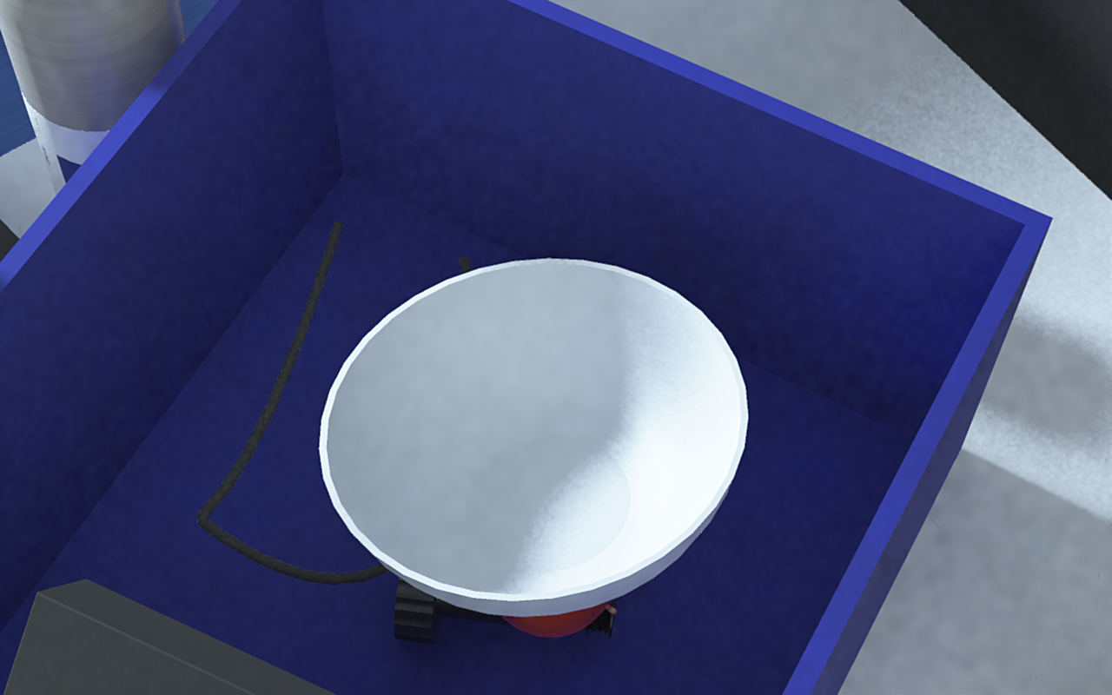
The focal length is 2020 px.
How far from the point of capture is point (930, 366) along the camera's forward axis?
3.413ft

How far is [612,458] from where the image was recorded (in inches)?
36.69

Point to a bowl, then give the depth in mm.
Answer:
[534,435], 945 mm

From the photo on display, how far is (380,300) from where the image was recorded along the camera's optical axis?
3.753ft

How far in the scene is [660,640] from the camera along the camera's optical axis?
104.0cm

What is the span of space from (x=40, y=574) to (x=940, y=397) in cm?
48.0

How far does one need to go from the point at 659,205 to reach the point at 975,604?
0.873 feet

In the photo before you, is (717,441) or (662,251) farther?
(662,251)

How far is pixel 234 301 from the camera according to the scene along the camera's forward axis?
1.125 meters

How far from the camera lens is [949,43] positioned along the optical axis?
1.355m

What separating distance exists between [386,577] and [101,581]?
148mm

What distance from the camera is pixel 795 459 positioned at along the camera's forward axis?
1.096 meters

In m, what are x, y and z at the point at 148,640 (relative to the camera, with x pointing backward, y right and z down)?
(-0.784, -0.158, 0.114)

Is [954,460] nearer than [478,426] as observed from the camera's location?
No

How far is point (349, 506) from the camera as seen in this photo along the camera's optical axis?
0.870 metres

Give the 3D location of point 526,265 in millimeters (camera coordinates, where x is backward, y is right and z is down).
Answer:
(-930, -13, -38)

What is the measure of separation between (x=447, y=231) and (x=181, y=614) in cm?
27.4

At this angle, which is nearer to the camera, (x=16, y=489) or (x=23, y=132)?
(x=16, y=489)
